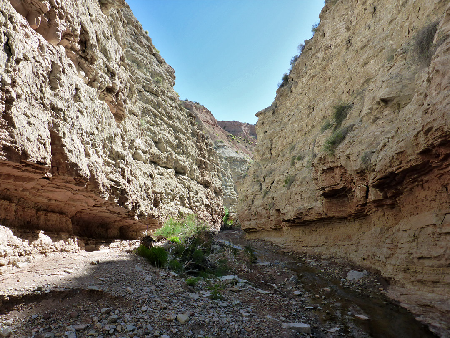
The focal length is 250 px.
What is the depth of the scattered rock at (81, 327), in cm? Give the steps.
Edges: (72, 326), (87, 325)
True span: about 22.9 cm
Span in the image = sqrt((87 - 72)^2 + (326 - 325)^2) = 15 px
Distance from the camera = focal length * true span / span in the image = 250 * 22.9 / 15 = 381.7 cm
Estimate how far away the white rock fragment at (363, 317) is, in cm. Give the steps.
Edges: (354, 314), (369, 319)
True span: about 32.6 cm
Span in the image = sqrt((369 - 354)^2 + (319 - 314)^2) = 16 px
Distance from the camera = focal length * true span / span in the image = 250 * 32.6 / 16 = 509.4 cm
